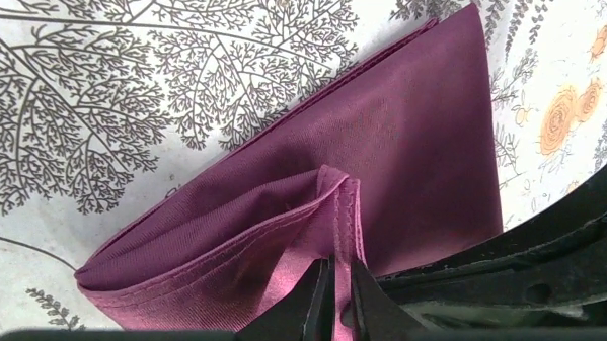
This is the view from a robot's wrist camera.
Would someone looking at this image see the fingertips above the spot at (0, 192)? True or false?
False.
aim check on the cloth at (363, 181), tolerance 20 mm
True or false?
True.
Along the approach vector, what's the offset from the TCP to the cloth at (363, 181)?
3.6 cm forward.
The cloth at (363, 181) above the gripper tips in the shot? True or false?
True.
